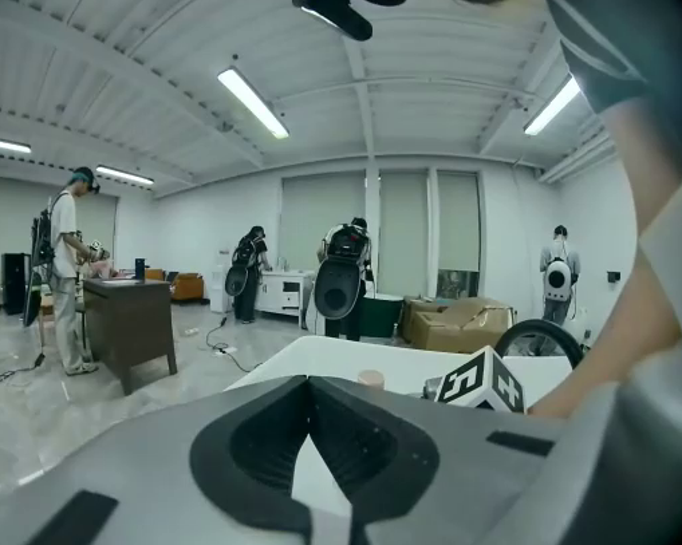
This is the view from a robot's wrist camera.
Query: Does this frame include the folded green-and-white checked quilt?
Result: No
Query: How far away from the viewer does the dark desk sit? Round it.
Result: That's 0.9 m.
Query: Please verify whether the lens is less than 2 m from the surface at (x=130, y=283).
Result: Yes
